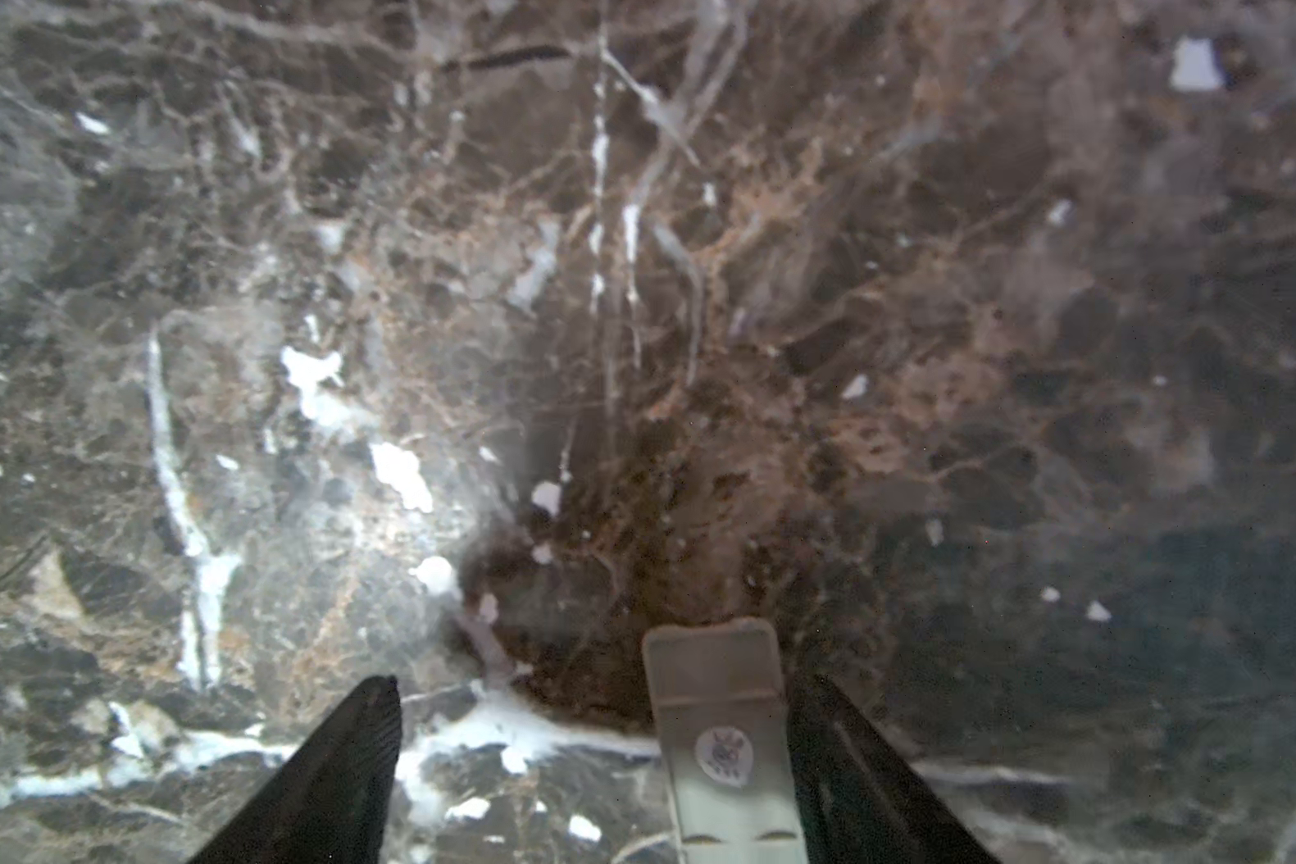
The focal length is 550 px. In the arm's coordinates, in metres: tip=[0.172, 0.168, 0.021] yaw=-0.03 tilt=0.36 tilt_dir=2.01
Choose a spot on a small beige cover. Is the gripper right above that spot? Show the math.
Small beige cover: pixel (714, 670)
Where the gripper would land: (594, 661)
Gap right in the image ≈ 0.023 m
Gap up in the image ≈ 0.001 m
Image right, in the arm's axes = (cos(yaw), sin(yaw)) = (cos(-0.03), sin(-0.03)) = (1.000, -0.030)
Image up, in the arm's axes = (-sin(yaw), cos(yaw)) = (0.030, 1.000)
Move = gap right × image right + gap up × image up = 0.023 × (1.000, -0.030) + 0.001 × (0.030, 1.000) = (0.023, 0.000) m
New position = tip + move = (0.172, 0.168) + (0.023, 0.000) = (0.195, 0.168) m
Distance to move = √(0.023² + 0.000²) = 0.023 m
Lined up (within 0.02 m)? 0.023 ≥ 0.02, so no
